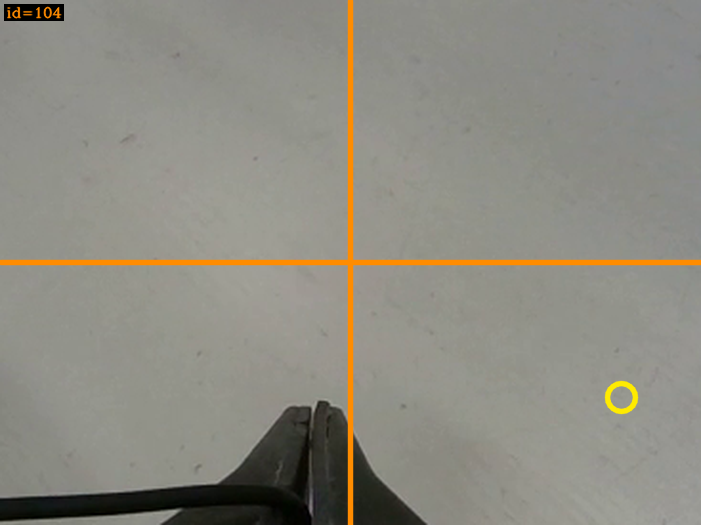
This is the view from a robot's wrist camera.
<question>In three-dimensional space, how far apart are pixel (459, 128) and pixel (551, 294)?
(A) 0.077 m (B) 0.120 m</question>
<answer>A</answer>
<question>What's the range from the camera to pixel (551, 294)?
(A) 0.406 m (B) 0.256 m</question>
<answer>B</answer>
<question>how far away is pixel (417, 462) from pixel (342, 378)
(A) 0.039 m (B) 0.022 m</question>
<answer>A</answer>
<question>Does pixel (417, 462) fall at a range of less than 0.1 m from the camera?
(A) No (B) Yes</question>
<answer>A</answer>
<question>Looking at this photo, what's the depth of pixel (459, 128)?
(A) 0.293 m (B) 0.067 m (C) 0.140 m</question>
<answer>A</answer>
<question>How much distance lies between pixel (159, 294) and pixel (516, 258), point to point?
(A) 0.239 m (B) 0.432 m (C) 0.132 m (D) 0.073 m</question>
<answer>C</answer>
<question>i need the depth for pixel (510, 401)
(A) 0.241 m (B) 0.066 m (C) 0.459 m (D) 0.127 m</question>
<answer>A</answer>
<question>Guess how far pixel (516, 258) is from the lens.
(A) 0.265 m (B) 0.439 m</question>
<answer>A</answer>
